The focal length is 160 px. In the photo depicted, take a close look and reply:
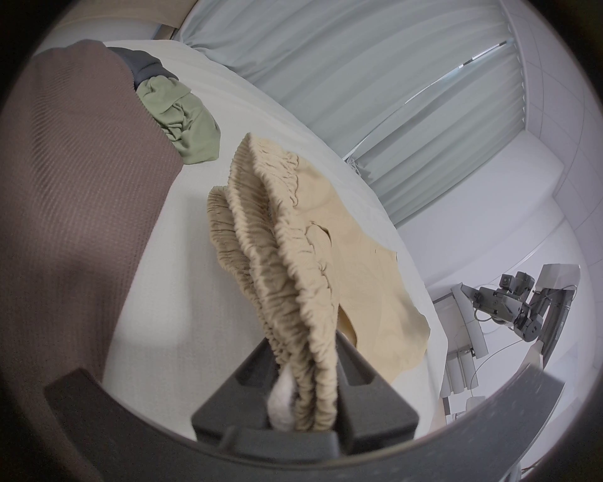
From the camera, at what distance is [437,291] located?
1740 mm

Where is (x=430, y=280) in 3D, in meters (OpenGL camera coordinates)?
(1.681, -0.504, -1.745)

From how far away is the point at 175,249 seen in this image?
9.2cm

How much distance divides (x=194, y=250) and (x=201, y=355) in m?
0.068

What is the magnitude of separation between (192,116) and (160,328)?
0.183 m

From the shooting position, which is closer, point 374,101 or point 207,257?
point 207,257

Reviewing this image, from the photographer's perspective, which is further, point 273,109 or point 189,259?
point 273,109

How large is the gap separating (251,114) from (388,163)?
1376 millimetres

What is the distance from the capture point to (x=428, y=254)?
175.1 cm

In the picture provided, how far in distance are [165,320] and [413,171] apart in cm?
192.5

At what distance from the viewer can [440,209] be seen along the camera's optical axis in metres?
1.642

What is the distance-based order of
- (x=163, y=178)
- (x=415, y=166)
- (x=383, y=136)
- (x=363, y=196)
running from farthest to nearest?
(x=415, y=166) → (x=383, y=136) → (x=363, y=196) → (x=163, y=178)

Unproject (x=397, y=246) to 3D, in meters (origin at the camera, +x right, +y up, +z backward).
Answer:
(0.467, -0.025, -0.726)

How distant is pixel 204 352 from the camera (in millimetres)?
73

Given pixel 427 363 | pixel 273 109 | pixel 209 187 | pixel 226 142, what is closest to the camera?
pixel 209 187

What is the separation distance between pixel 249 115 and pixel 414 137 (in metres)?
1.407

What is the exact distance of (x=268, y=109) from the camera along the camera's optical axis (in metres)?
0.478

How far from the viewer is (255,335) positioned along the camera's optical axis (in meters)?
0.100

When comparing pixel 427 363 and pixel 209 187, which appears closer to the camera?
pixel 209 187

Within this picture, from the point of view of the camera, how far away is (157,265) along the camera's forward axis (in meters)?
0.079

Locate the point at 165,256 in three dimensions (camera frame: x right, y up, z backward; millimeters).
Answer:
(-86, -9, -85)

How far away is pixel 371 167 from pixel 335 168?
90.6 centimetres

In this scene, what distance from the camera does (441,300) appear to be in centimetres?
167.1
